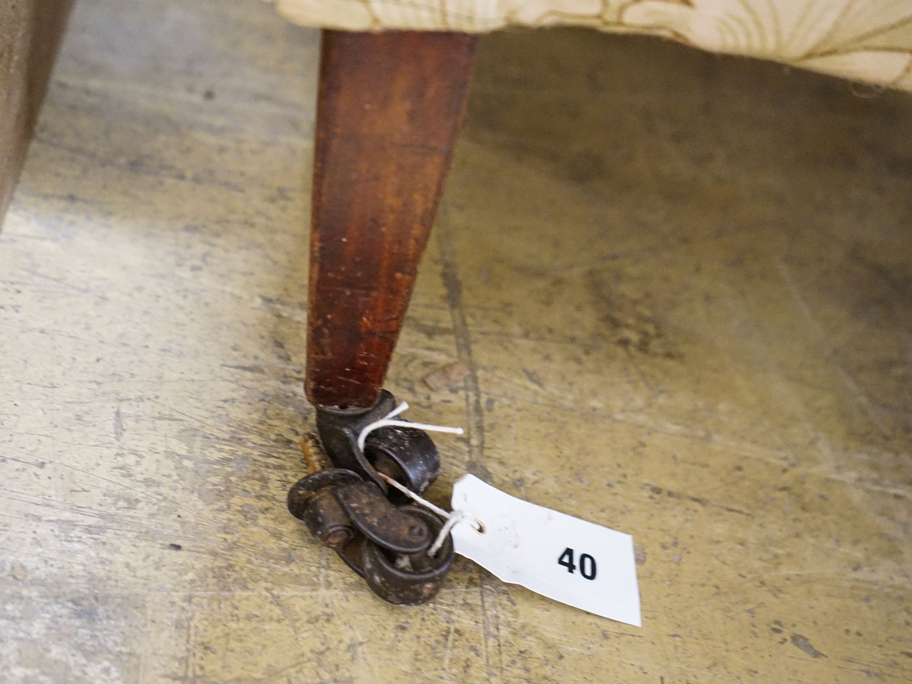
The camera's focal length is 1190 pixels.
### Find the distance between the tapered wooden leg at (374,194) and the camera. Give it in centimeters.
That's 35.8 centimeters.

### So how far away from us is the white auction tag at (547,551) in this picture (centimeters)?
I'd estimate 42.6 centimeters.

